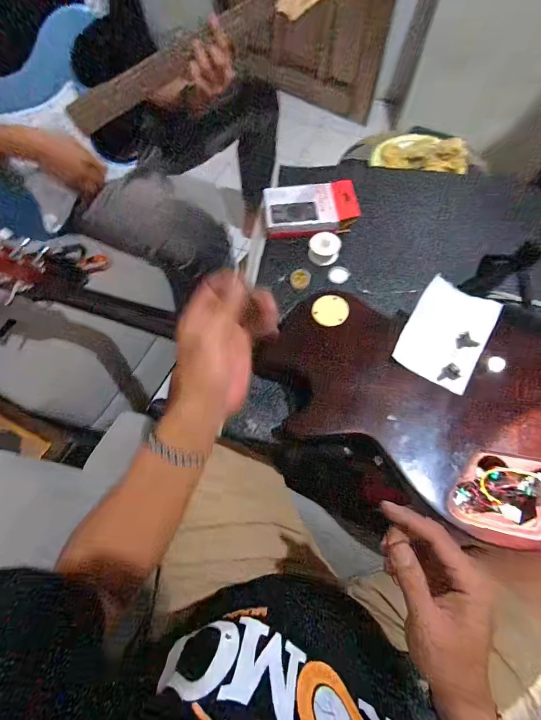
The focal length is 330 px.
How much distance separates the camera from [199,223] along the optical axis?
2.442 feet

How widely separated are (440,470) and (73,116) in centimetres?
95.2

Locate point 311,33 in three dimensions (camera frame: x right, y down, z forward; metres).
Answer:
(0.189, -1.500, 1.492)

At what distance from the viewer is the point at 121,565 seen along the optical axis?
1.027ft

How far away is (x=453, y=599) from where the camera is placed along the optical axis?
25.0 cm

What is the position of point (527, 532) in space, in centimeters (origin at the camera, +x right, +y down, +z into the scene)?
(28.7, 19.2, 36.3)

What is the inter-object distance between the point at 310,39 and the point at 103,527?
2.06m

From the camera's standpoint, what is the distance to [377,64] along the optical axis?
150.2cm

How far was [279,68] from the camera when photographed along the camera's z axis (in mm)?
1592

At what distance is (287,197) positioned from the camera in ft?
2.08

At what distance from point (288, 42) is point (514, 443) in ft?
6.44

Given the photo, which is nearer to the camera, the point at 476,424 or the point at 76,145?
the point at 476,424

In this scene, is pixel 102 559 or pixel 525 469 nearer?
pixel 102 559

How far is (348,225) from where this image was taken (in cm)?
61.2

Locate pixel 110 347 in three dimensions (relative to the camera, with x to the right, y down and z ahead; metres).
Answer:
(-0.378, -0.030, 0.767)

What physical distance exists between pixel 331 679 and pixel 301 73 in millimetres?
2155

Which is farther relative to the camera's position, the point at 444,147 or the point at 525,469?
the point at 444,147

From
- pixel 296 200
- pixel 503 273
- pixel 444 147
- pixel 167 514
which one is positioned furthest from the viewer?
pixel 444 147

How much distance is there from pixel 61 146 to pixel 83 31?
8.35 inches

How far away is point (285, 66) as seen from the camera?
1597mm

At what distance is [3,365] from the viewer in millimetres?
678

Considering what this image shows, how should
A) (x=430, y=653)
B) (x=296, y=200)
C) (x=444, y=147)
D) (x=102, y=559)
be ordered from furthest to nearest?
1. (x=444, y=147)
2. (x=296, y=200)
3. (x=102, y=559)
4. (x=430, y=653)

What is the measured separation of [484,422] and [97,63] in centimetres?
101.3
